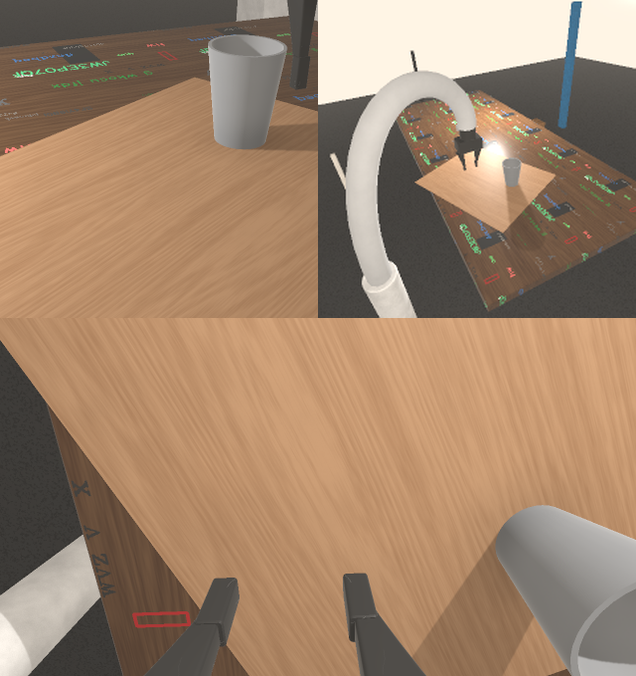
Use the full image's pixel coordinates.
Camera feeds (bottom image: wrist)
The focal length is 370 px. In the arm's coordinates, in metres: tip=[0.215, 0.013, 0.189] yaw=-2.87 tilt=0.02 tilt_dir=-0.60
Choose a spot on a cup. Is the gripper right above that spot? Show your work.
Cup: at (575, 586)
Going straight down, the gripper lands at: (302, 492)
Gap right in the image ~ 0.121 m
Gap up in the image ~ -0.018 m
Image right, in the arm's axes = (cos(yaw), sin(yaw)) = (cos(-2.87), sin(-2.87)) = (-0.963, -0.268)
Image up, in the arm's axes = (-sin(yaw), cos(yaw)) = (0.268, -0.963)
Move = gap right * image right + gap up * image up = 0.121 * (-0.963, -0.268) + (-0.018) * (0.268, -0.963) = (-0.121, -0.015) m
Goal = tip + move = (0.215, 0.013) + (-0.121, -0.015) = (0.094, -0.002) m
Length of the move = sqrt((-0.121)**2 + (-0.015)**2) = 0.122 m
Lined up (within 0.02 m)? 0.122 >= 0.02, so no
